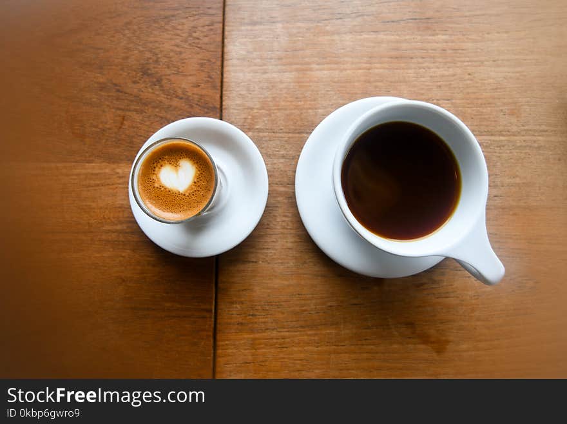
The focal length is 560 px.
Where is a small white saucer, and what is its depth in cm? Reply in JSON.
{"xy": [327, 205], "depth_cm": 41.9}
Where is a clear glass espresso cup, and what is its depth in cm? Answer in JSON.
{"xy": [140, 163], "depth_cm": 40.2}
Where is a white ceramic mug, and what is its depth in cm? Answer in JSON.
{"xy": [469, 205], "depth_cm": 38.7}
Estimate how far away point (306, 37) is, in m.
0.451
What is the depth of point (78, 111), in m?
0.456
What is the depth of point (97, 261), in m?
0.447
